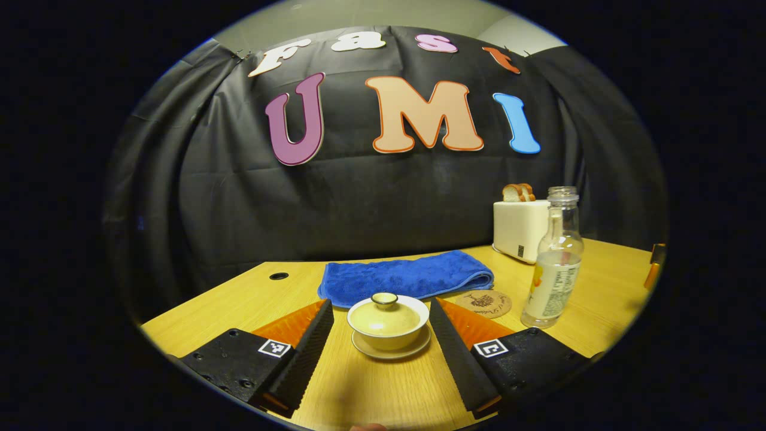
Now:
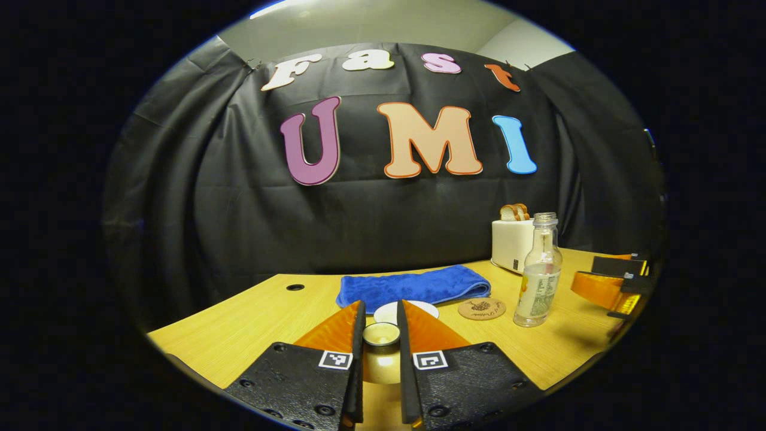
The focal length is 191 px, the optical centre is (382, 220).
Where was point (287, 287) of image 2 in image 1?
[270, 276]
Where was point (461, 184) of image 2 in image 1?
[459, 161]
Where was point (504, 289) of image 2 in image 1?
[509, 280]
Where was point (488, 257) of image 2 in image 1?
[490, 242]
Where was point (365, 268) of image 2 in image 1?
[354, 254]
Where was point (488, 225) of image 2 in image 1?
[490, 207]
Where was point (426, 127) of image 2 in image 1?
[420, 101]
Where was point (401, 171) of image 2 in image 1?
[391, 145]
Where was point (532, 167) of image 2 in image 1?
[536, 147]
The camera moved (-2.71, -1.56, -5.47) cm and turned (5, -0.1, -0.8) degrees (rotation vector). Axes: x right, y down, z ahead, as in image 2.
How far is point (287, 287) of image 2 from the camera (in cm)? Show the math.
In image 1: (270, 276)
Lens distortion: too large to triangulate
Estimated depth ≈ 45.9 cm
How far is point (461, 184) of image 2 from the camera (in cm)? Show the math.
In image 1: (459, 161)
Lens distortion: too large to triangulate
Estimated depth ≈ 58.4 cm
